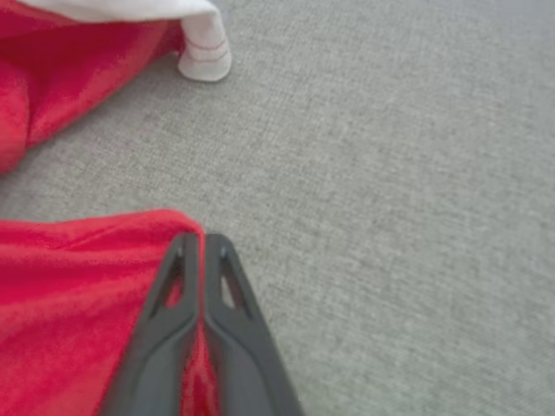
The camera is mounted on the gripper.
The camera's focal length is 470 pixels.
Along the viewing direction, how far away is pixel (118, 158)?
0.140 m
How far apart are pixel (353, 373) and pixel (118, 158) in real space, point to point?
0.091 m
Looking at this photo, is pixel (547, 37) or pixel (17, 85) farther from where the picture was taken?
pixel (547, 37)
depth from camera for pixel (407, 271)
0.135 m
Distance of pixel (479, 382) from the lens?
0.121 m
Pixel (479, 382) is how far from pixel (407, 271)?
0.032 m
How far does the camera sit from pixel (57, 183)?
0.131 m
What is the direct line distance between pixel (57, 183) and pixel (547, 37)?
0.215 m
